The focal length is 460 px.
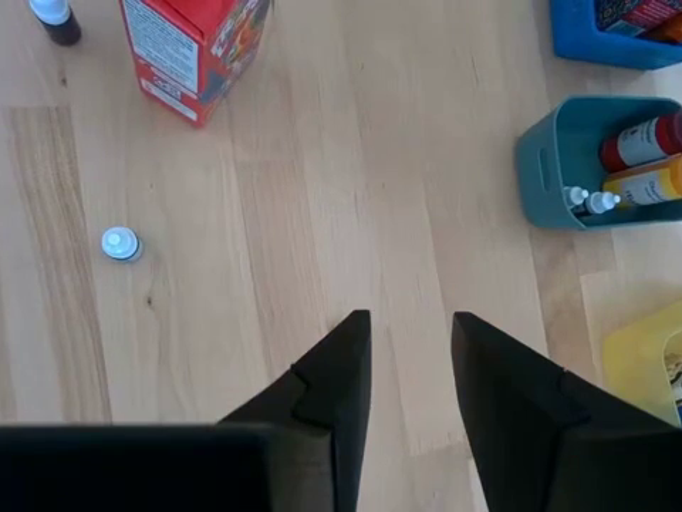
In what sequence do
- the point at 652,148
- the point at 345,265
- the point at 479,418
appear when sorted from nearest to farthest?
the point at 479,418, the point at 345,265, the point at 652,148

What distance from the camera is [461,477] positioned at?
351mm

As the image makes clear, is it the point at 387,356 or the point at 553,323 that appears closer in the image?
the point at 387,356

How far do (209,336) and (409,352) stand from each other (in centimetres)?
14.4

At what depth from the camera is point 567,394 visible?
0.210 ft

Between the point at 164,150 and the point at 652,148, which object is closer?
the point at 164,150

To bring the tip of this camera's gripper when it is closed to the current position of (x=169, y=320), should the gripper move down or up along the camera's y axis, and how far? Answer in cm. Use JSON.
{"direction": "down", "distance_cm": 2.3}

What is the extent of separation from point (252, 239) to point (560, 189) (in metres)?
0.23

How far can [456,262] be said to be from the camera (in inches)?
14.34

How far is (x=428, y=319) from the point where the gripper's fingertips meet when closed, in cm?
25.2

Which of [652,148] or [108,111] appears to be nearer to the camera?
[108,111]

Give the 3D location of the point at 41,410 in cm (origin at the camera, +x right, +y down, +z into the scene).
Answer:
(-17.3, 9.0, 28.0)

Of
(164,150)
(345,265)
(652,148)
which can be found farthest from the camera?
(652,148)

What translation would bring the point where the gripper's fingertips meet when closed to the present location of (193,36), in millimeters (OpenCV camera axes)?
(-82, -113, 96)

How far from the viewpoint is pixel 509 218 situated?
382 millimetres

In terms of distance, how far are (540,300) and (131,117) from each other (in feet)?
1.12

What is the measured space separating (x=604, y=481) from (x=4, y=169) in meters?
0.34

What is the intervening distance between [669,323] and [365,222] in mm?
278

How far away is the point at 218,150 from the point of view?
320mm

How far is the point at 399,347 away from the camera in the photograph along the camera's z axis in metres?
0.34

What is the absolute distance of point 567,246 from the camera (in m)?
0.40

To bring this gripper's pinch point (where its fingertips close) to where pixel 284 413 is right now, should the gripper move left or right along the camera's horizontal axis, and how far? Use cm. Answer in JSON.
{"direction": "left", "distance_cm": 2.6}

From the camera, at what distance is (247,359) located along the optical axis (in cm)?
31.4

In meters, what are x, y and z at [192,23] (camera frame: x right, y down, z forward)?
(-0.063, -0.100, 0.202)

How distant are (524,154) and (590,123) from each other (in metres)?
0.08

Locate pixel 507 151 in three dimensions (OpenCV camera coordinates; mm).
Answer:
(144, -90, 387)

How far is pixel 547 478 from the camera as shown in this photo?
0.197 feet
